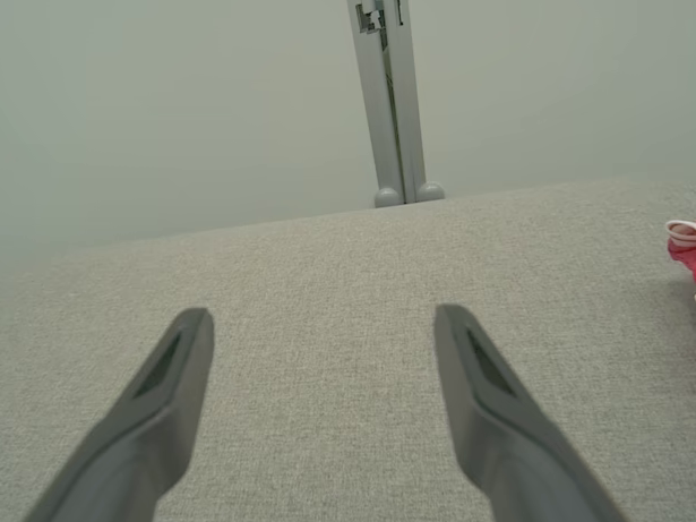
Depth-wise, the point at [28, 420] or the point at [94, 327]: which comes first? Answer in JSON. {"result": "point at [28, 420]"}
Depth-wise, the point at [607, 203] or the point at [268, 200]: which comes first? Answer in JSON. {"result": "point at [607, 203]"}
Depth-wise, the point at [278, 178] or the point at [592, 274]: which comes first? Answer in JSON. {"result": "point at [592, 274]"}
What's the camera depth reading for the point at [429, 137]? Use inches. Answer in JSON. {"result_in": 32.5}
